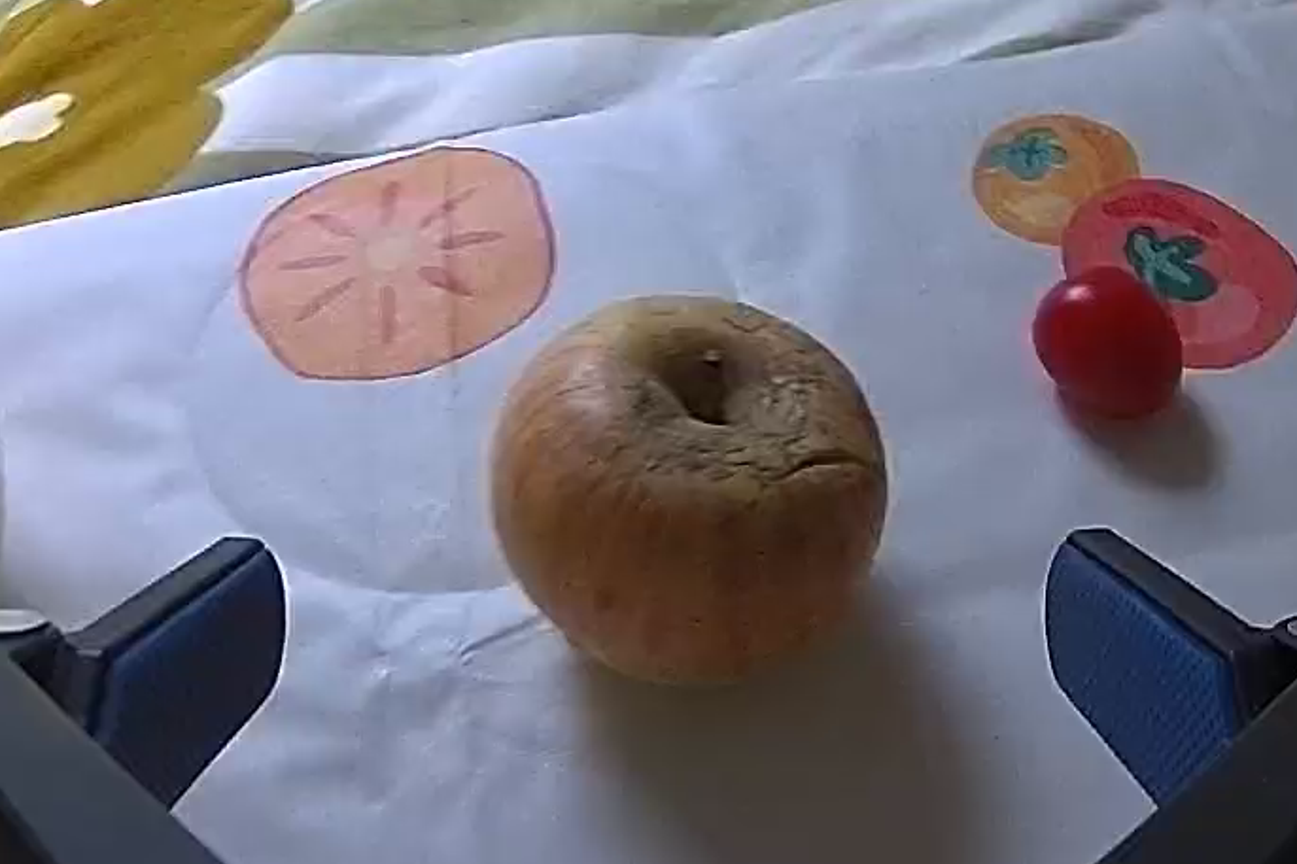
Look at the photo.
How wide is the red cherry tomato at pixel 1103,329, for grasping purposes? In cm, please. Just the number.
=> 2.9
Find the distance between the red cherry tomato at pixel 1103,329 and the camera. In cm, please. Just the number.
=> 29.3
